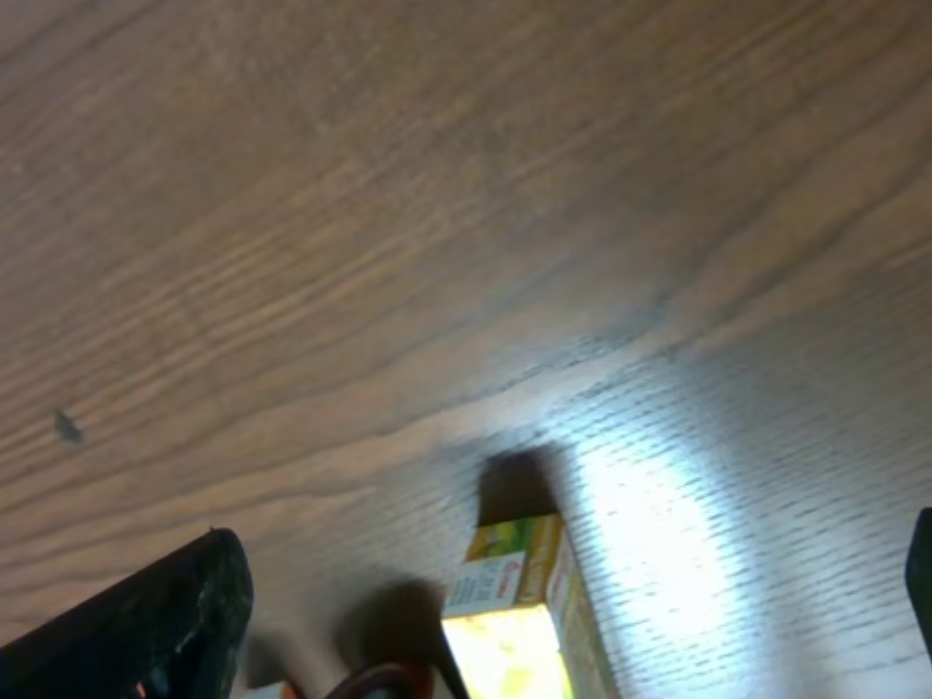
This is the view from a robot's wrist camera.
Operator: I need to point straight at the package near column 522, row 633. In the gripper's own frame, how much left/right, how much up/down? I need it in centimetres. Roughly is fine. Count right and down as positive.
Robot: (-1, 11)
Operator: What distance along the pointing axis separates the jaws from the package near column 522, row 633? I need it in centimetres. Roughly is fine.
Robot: 9
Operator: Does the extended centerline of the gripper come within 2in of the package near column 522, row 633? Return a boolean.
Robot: false
